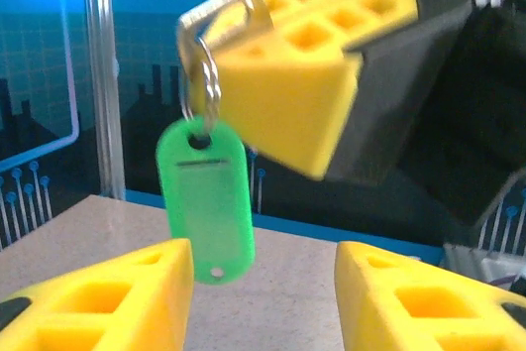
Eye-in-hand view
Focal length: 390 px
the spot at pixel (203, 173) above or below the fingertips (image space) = above
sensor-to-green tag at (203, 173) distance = 9.4 centimetres
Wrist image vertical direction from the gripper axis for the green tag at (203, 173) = up
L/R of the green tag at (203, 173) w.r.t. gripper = left
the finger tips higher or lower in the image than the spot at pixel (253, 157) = lower
